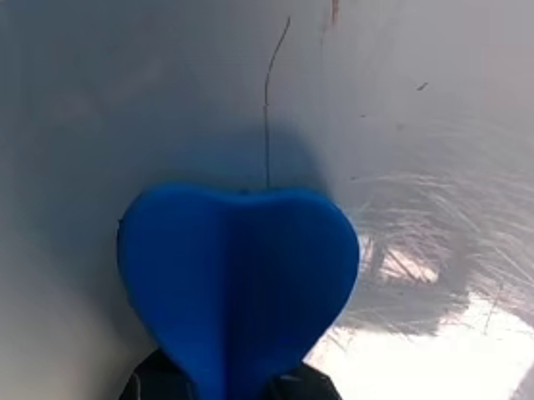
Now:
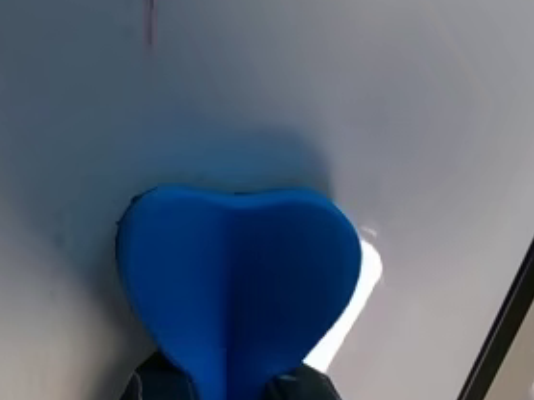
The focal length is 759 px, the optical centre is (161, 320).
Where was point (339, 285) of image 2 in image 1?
on the gripper
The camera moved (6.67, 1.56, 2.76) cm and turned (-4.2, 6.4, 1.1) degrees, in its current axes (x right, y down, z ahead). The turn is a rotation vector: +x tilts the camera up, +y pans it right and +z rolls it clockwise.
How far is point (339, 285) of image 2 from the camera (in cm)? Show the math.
In image 1: it moves with the camera, so can't triangulate
Estimated depth ≈ 11.1 cm
